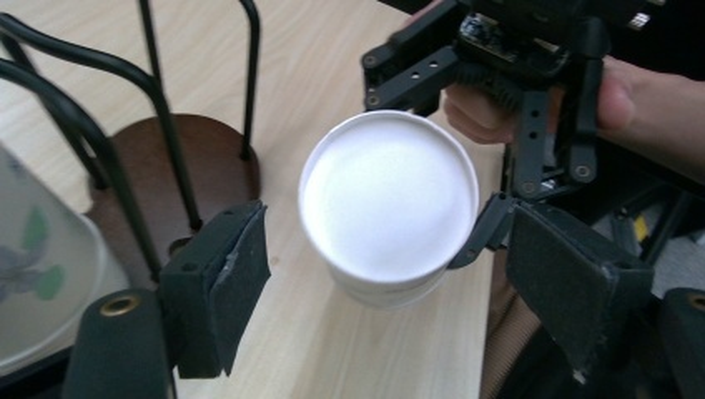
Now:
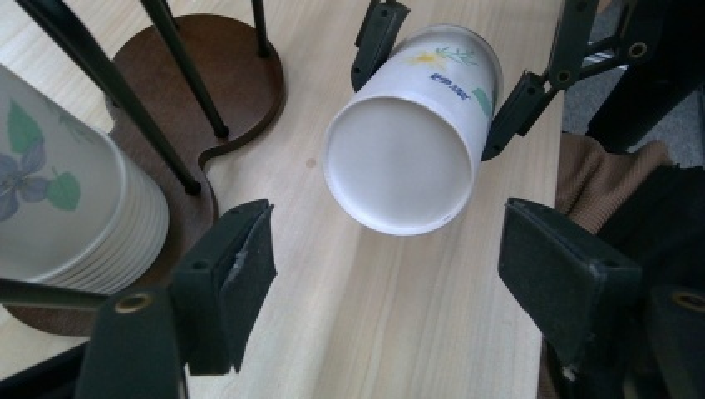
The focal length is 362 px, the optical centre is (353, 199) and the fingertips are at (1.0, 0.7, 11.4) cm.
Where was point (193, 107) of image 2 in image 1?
[173, 197]
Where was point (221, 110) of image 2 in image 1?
[198, 203]
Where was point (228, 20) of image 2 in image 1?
[216, 123]
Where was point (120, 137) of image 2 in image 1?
[95, 218]
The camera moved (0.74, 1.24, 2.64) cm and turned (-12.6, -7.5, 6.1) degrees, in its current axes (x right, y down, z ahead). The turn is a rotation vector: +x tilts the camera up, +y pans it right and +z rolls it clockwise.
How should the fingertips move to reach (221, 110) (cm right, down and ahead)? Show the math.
In image 1: (198, 203)
Lens distortion: small
With the camera's turn undone = (198, 203) rotated by (12.6, 7.5, -6.1) degrees = (246, 138)
Parallax in y = 138 - 110 = 28 px
Pixels from centre = 138 - 199 = -61 px
Depth = (focal length * move down - pixels from centre * move ahead) / parallax = (362 * 1.24 - (-61) * 2.64) / 28 = (448.88 - (-161.04)) / 28 = 609.92 / 28 = 21.8 cm
Right of the camera = (x - centre x) * depth / focal length = (221 - 353) * 21.8 / 362 = -7.9 cm
Down from the camera = (y - centre y) * depth / focal length = (110 - 199) * 21.8 / 362 = -5.4 cm
Offset = (right, down, depth) - fingertips = (-7.9, -5.4, 21.8) - (1.0, 0.7, 11.4) = (-8.9, -6.1, 10.4) cm
Between the fingers? no
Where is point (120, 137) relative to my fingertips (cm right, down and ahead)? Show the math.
In image 1: (95, 218)
Lens distortion: small
With the camera's turn undone = (95, 218) rotated by (12.6, 7.5, -6.1) degrees = (159, 163)
Parallax in x = 159 - 120 = 39 px
Pixels from centre = 159 - 353 = -194 px
Depth = (focal length * move right - pixels from centre * move ahead) / parallax = (362 * 0.74 - (-194) * 2.64) / 39 = (267.88 - (-512.16)) / 39 = 780.04 / 39 = 20.0 cm
Right of the camera = (x - centre x) * depth / focal length = (120 - 353) * 20.0 / 362 = -12.9 cm
Down from the camera = (y - centre y) * depth / focal length = (137 - 199) * 20.0 / 362 = -3.4 cm
Offset = (right, down, depth) - fingertips = (-12.9, -3.4, 20.0) - (1.0, 0.7, 11.4) = (-13.9, -4.1, 8.6) cm
Between the fingers? no
